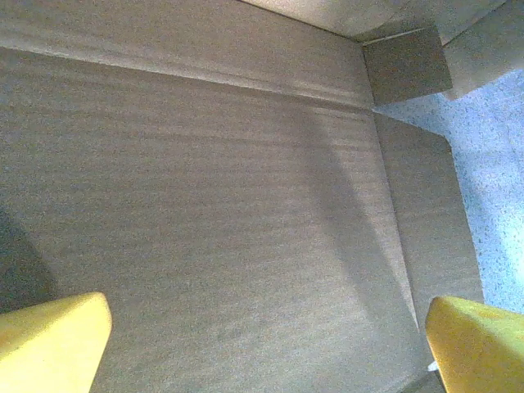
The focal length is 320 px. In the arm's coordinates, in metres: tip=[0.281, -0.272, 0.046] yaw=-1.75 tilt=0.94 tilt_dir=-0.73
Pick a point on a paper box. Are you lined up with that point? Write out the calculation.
Paper box: at (204, 188)
Spot straight below the gripper: (213, 307)
Error right in the image ≈ -0.007 m
Error up in the image ≈ 0.045 m
Image right, in the arm's axes = (cos(yaw), sin(yaw)) = (cos(-1.75), sin(-1.75)) = (-0.178, -0.984)
Image up, in the arm's axes = (-sin(yaw), cos(yaw)) = (0.984, -0.178)
Move = error right * image right + error up * image up = -0.007 * (-0.178, -0.984) + 0.045 * (0.984, -0.178) = (0.046, -0.001) m
Target = tip + move = (0.281, -0.272) + (0.046, -0.001) = (0.327, -0.273) m
Distance to move = sqrt(0.046^2 + (-0.001)^2) = 0.046 m
Lined up (within 0.02 m)? 0.046 >= 0.02, so no
